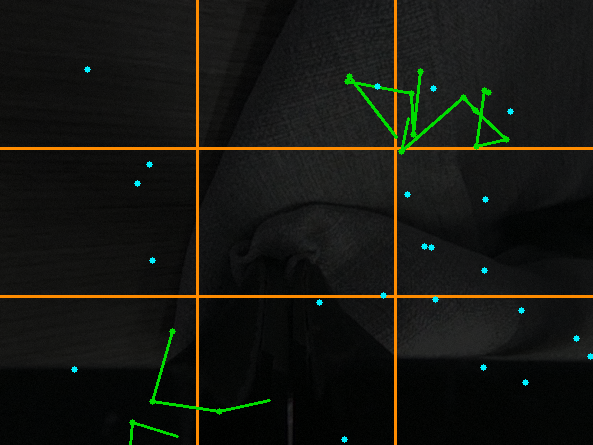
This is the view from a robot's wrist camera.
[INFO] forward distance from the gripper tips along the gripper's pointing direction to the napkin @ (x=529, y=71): 6 cm
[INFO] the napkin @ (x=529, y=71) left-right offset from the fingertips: right: 8 cm
